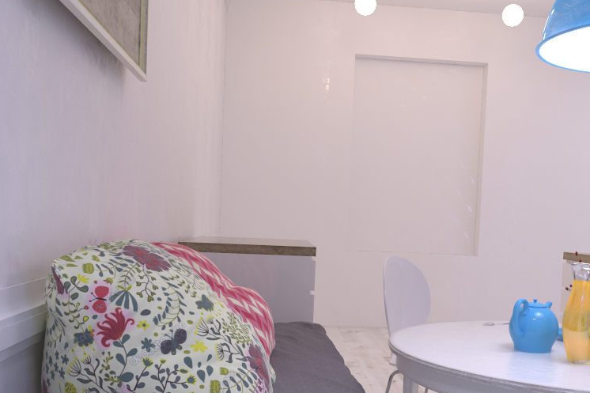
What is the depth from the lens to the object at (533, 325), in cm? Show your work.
Edges: (534, 299), (534, 352)
Real size across the view ≈ 15.2 cm
Apparent size = 352 − 299 = 53 px
Focal length ≈ 700 px
Depth = focal length × real size / apparent size = 700 × 15.2 / 53 = 200.8 cm
